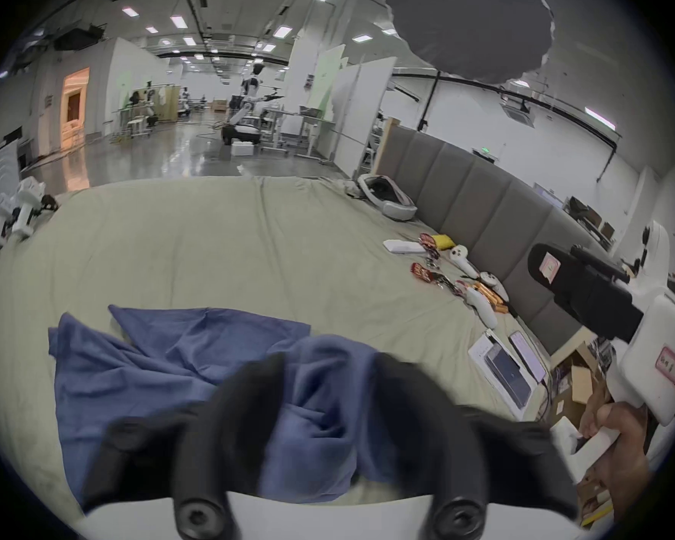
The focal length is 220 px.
Need to know how much deeper the surface at (333, 80) is than the surface at (475, 243). 6.4 ft
farther from camera: the surface at (206, 144) than the surface at (303, 214)? yes
By what amount is the surface at (490, 121) deeper than the surface at (488, 329)? 14.2 ft
Depth reading at the surface at (151, 172)? 5.8 ft
distance from the surface at (488, 329) to the surface at (151, 172)? 10.4 ft
Estimate, in the real 3D scene, the distance from the surface at (333, 80) to the surface at (475, 243). 11.7 ft
Length of the straight line joining the surface at (303, 214) and the surface at (490, 121)? 26.5 ft
